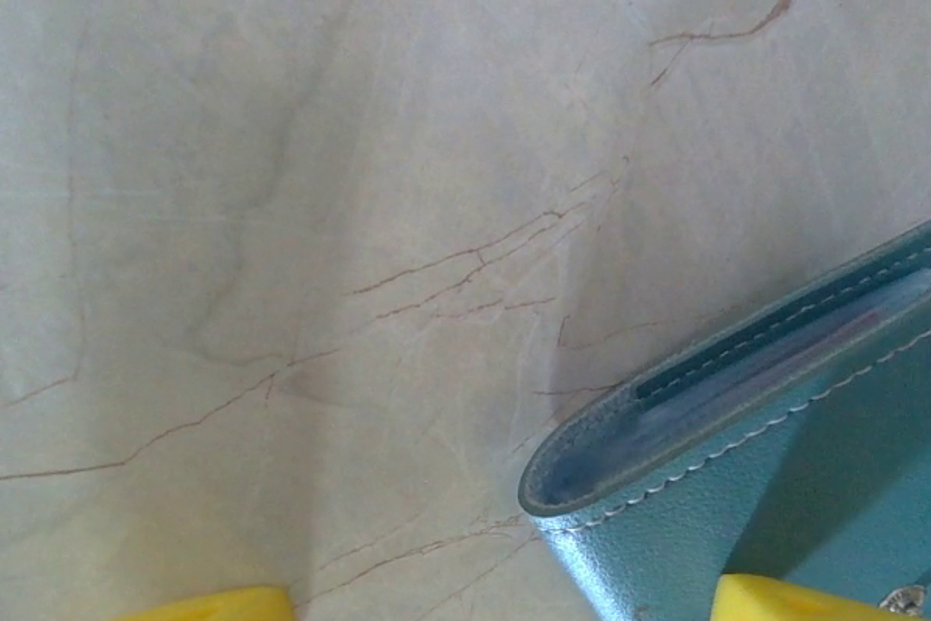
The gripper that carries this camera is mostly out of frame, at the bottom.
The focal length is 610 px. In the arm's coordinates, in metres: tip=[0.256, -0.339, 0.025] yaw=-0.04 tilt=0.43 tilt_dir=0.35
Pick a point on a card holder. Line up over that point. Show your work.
Card holder: at (847, 479)
Where the gripper would land: (472, 573)
Gap right in the image ≈ 0.048 m
Gap up in the image ≈ 0.020 m
Image right, in the arm's axes = (cos(yaw), sin(yaw)) = (cos(-0.04), sin(-0.04)) = (0.999, -0.040)
Image up, in the arm's axes = (-sin(yaw), cos(yaw)) = (0.040, 0.999)
Move = gap right · image right + gap up · image up = 0.048 · (0.999, -0.040) + 0.020 · (0.040, 0.999) = (0.049, 0.018) m
Goal = tip + move = (0.256, -0.339) + (0.049, 0.018) = (0.305, -0.321) m
Length of the move = √(0.049² + 0.018²) = 0.052 m
Lined up before the move (within 0.02 m)? 0.052 ≥ 0.02, so no
